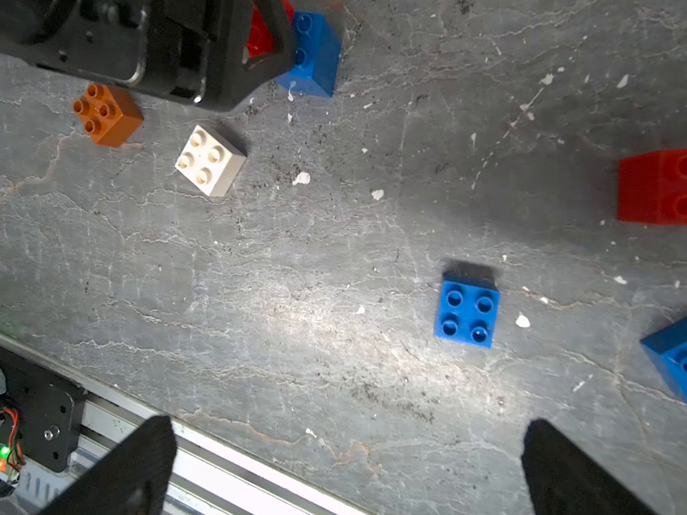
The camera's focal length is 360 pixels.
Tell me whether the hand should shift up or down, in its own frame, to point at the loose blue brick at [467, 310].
down

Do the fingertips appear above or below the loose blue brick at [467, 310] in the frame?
below

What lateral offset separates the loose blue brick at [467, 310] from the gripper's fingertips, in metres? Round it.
0.06 m right

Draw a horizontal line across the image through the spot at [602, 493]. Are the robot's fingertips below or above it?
above

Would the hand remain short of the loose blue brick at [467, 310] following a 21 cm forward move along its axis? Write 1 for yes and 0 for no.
0

